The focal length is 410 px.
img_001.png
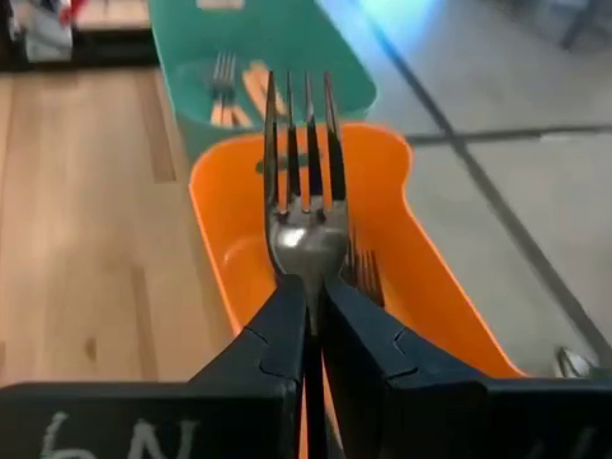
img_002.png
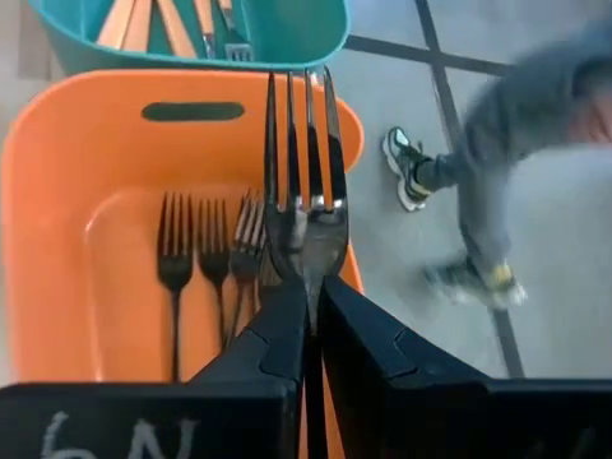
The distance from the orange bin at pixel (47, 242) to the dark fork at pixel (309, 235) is 17 cm.
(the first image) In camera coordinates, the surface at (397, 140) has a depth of 34 cm.
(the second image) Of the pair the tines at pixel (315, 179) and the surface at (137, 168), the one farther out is the surface at (137, 168).
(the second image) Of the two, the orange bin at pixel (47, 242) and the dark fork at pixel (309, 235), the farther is the orange bin.
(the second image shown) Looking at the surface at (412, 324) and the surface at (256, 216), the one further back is the surface at (412, 324).
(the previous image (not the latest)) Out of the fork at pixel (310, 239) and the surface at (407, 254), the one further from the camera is the surface at (407, 254).
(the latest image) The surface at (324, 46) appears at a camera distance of 26 cm.
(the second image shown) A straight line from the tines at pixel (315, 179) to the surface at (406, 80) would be 167 cm long.
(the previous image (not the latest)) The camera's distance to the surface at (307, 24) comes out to 49 cm.
